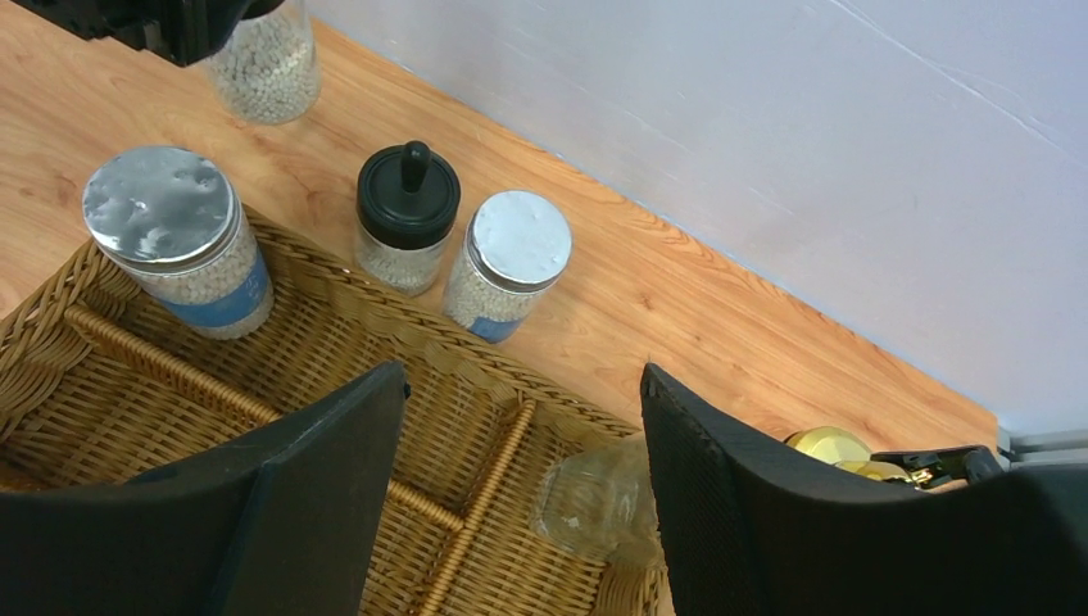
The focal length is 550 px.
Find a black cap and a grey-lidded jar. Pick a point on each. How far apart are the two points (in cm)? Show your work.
Black cap: pixel (409, 186), depth: about 32.4 cm
Grey-lidded jar: pixel (164, 217), depth: about 23.6 cm
Offset across the image: about 9.1 cm
Depth offset = 32.4 - 23.6 = 8.8 cm
Straight-line distance = sqrt(offset across the image^2 + depth offset^2) = sqrt(9.1^2 + 8.8^2) = 12.7 cm
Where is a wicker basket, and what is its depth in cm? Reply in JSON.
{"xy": [126, 392], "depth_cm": 34.0}
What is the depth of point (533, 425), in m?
0.409
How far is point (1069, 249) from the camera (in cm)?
38.1
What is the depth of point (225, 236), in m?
0.247
